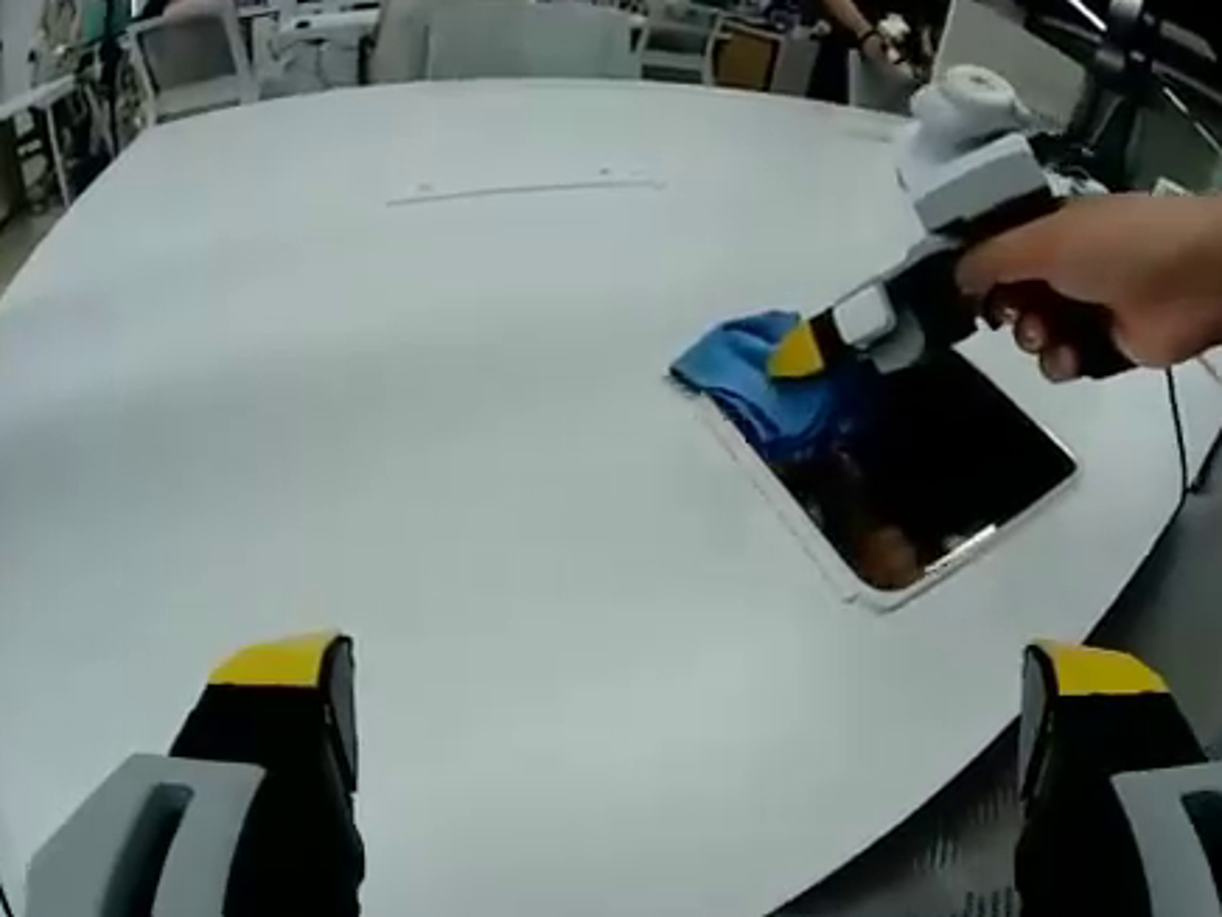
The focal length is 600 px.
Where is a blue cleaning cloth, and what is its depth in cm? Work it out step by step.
Pixel: (788, 419)
Edge pixels: (717, 328), (834, 437)
Apparent size = sqrt((834 - 717)**2 + (437 - 328)**2) = 160 px
Real size ~ 9.5 cm
Depth = focal length * real size / apparent size = 600 * 9.5 / 160 = 35.6 cm
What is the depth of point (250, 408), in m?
0.292
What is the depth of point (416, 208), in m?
0.518
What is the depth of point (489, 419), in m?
0.319
